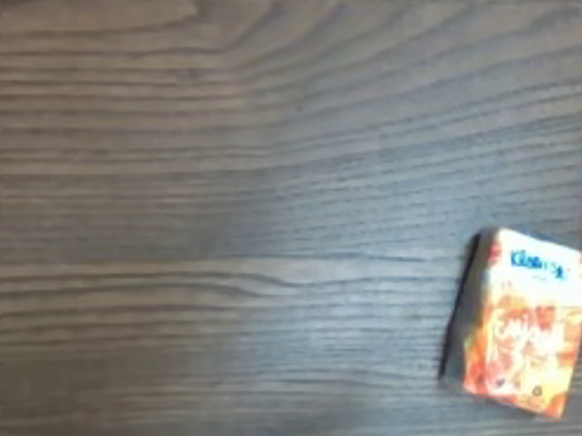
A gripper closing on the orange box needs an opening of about 0.06 m.
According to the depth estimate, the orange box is 0.34 m from the camera.
